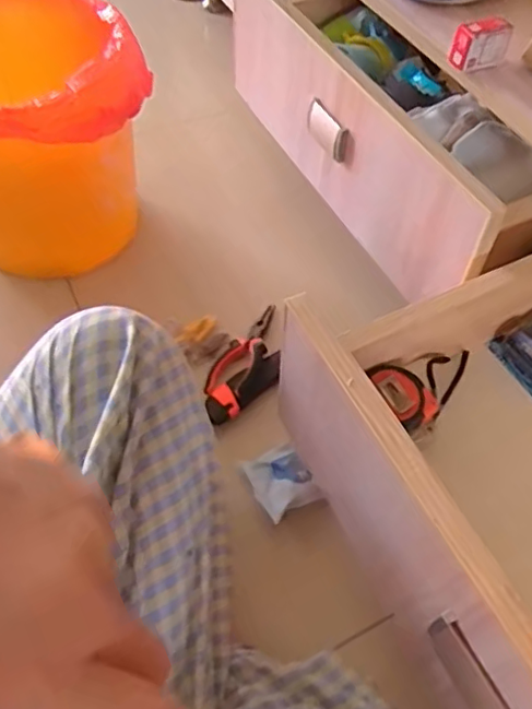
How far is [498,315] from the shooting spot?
0.592m

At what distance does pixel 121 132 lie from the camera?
681 millimetres

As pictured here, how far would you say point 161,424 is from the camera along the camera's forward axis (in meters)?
0.467

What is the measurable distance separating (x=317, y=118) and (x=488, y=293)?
0.316 meters

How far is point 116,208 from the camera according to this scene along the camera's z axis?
0.777 m

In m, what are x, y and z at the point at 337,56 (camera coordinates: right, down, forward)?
(0.078, -0.329, 0.660)

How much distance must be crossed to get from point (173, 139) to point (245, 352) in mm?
527

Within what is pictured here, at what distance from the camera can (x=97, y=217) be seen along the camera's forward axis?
2.511 feet

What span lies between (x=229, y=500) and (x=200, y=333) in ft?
0.678

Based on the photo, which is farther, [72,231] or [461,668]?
[72,231]

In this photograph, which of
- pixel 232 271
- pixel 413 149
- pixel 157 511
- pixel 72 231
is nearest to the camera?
pixel 157 511

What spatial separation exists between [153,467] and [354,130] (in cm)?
42.5

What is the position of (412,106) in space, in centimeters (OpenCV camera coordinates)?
(16.2, -27.6, 66.7)

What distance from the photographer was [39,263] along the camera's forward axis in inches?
31.90

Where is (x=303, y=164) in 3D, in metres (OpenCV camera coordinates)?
(0.049, -0.253, 0.805)

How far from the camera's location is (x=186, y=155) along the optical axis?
113.0cm

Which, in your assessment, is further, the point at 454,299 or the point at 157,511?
the point at 454,299

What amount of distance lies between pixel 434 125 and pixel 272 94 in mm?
276

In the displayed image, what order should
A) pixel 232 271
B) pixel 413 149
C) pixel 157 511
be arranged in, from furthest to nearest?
pixel 232 271 > pixel 413 149 > pixel 157 511

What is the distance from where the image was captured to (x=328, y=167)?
74.9cm

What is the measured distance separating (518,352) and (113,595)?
489 mm

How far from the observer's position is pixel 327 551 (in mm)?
666

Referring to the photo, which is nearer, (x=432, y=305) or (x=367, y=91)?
(x=432, y=305)
